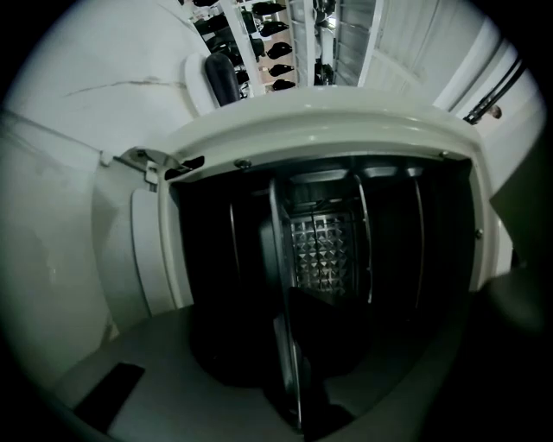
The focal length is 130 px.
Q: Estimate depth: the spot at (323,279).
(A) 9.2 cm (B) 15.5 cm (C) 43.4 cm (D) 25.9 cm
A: (D) 25.9 cm
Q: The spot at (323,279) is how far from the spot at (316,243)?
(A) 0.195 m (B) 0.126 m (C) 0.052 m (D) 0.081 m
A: (D) 0.081 m
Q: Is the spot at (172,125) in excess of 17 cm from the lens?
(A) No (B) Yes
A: (A) No
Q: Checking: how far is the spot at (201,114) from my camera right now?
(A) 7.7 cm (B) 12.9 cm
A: (B) 12.9 cm
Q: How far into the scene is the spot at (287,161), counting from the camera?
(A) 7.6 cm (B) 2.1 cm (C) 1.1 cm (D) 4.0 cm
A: (A) 7.6 cm
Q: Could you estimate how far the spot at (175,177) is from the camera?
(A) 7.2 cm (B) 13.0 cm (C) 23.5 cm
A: (A) 7.2 cm
